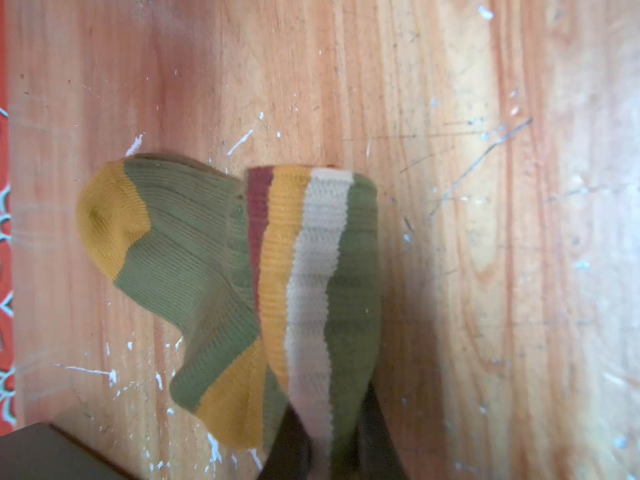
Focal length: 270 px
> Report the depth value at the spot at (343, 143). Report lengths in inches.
Maybe 4.0 inches.
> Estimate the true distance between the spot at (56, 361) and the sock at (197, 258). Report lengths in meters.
Best guess: 0.307 meters.
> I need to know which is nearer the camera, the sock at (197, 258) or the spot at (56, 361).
Closer: the sock at (197, 258)
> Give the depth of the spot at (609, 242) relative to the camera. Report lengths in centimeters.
Looks like 6.2 centimeters.
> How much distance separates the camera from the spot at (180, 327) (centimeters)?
Its depth is about 16.2 centimeters.
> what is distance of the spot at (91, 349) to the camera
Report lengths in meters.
About 0.256 meters from the camera.
